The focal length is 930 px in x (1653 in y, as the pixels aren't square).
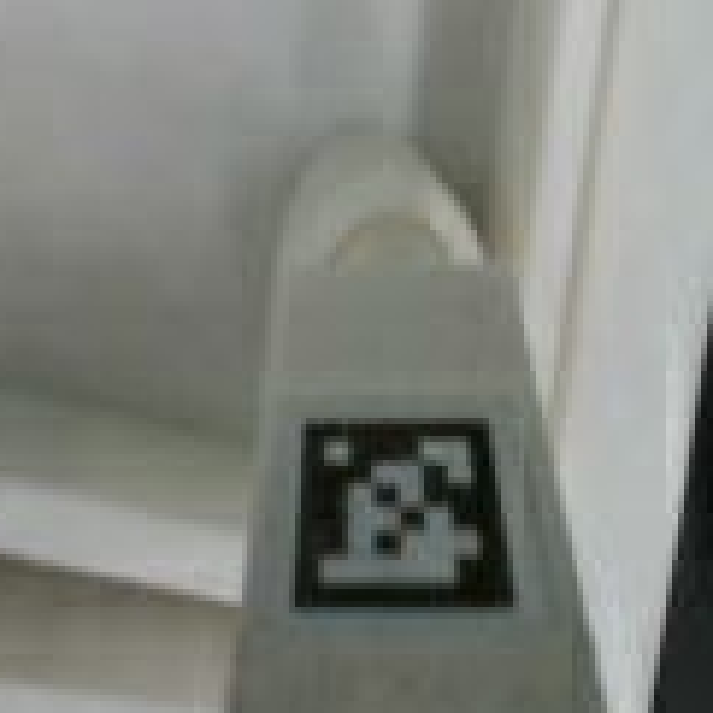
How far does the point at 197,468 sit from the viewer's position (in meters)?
0.155

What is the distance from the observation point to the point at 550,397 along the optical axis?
0.143 meters

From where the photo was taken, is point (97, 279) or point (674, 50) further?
point (97, 279)

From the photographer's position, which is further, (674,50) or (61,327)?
(61,327)

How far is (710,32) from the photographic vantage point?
13.7 centimetres

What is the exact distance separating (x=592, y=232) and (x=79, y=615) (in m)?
0.086

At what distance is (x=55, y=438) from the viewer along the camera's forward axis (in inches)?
5.95

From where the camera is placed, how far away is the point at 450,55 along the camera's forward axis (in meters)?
0.159

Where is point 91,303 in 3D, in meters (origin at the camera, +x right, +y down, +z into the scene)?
(-0.045, -0.005, 0.158)

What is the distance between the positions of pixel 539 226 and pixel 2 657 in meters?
0.090

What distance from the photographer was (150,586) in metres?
0.149

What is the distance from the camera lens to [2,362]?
158 millimetres

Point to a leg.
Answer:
(397, 539)

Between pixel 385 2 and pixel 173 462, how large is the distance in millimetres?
56

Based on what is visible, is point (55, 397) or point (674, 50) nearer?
point (674, 50)

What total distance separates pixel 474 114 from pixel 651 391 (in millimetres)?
40

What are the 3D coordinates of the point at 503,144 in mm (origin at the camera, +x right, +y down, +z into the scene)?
(26, -21, 162)

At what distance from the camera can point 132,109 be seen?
15.4 centimetres
